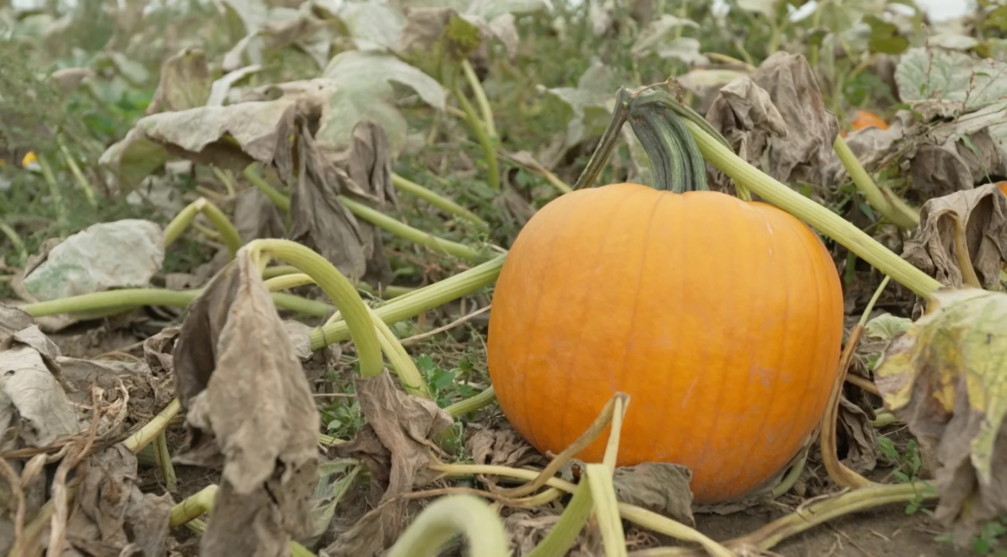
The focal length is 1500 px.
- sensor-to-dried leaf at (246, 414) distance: 1.02 meters.
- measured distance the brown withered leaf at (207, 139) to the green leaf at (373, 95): 0.23 meters.
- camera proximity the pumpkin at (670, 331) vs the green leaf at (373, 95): The pumpkin.
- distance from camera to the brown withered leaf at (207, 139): 1.55 meters.
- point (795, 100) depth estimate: 1.53 meters.
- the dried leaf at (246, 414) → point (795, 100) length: 0.75 meters.
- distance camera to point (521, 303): 1.29 meters.
